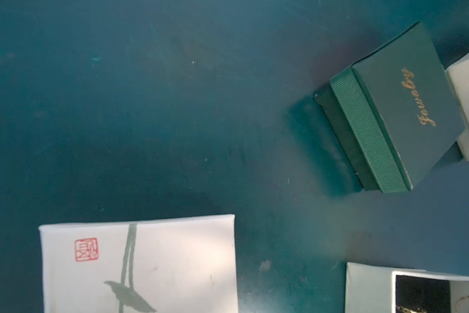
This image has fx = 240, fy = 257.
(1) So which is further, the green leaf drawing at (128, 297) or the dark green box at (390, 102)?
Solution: The dark green box.
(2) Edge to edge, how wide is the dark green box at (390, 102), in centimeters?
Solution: Roughly 8.5 centimeters.
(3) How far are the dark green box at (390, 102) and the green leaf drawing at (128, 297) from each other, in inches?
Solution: About 7.1 inches.
